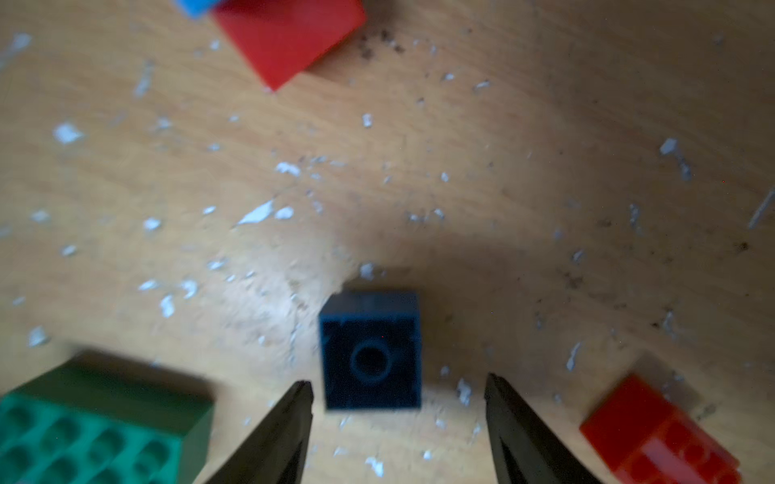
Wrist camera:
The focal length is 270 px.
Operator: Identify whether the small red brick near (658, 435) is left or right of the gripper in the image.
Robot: right
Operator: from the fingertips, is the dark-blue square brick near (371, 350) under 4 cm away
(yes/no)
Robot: Yes.
